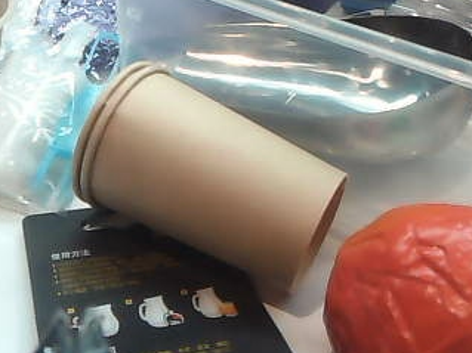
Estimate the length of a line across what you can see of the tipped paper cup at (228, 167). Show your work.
Real size: about 5.7 cm
Edge pixels: (186, 243), (253, 123)
Apparent size = sqrt((253 - 186)^2 + (243 - 123)^2) = 137 px
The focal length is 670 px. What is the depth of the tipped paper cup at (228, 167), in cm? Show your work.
Depth = focal length * real size / apparent size = 670 * 5.7 / 137 = 27.9 cm
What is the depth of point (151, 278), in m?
0.278
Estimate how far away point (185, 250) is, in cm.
29.4
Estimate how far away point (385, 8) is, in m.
0.435
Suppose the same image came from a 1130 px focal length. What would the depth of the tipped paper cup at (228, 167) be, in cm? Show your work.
Depth = focal length * real size / apparent size = 1130 * 5.7 / 137 = 47.0 cm
